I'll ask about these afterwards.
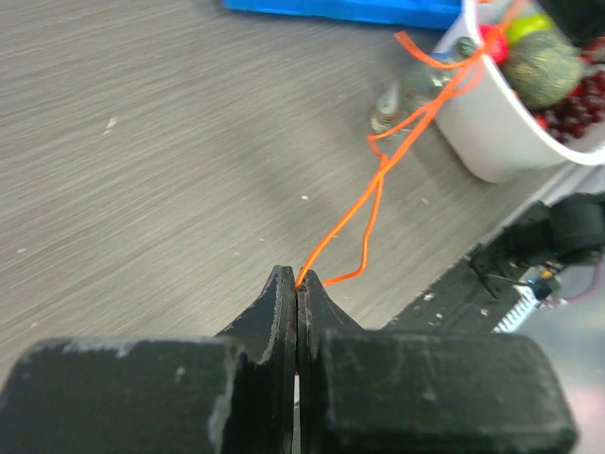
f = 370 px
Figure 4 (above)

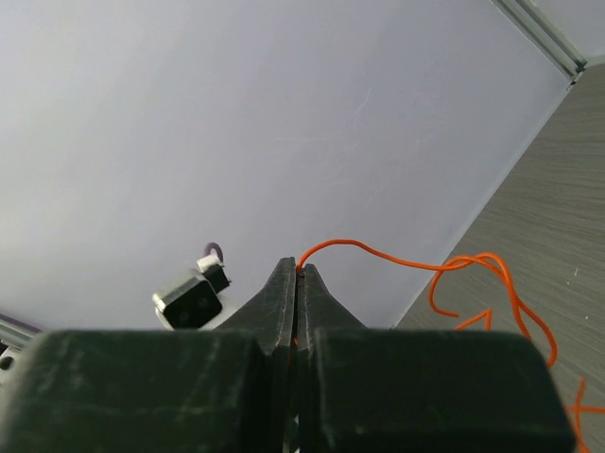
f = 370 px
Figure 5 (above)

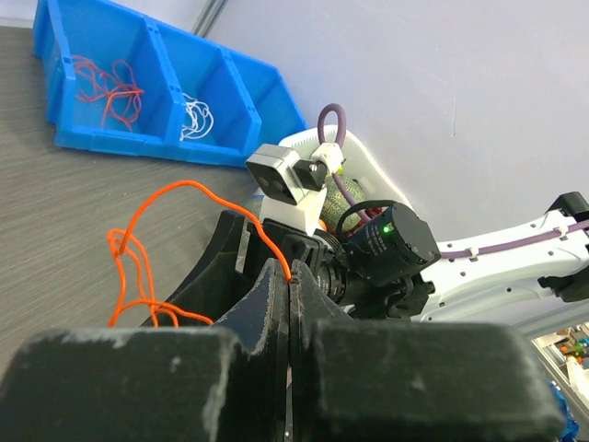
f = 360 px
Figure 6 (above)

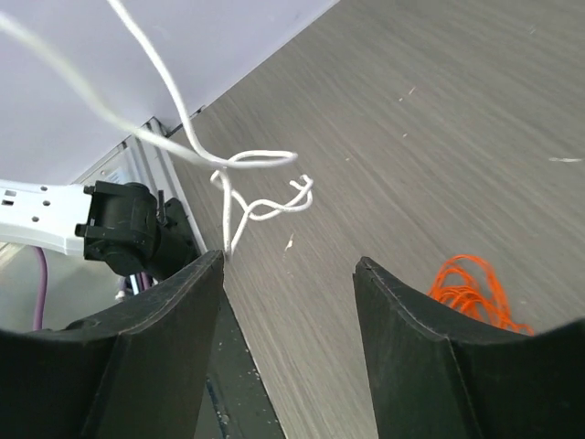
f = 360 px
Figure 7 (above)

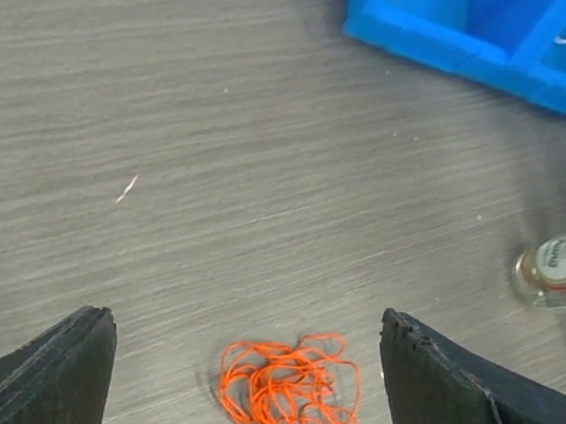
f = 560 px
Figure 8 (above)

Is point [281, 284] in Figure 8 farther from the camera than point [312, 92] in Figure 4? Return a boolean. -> False
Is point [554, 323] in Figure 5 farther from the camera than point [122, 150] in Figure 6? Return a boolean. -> False
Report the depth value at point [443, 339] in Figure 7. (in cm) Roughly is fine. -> 6 cm
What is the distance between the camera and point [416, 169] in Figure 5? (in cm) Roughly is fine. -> 73 cm
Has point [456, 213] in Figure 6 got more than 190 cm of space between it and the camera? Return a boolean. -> False
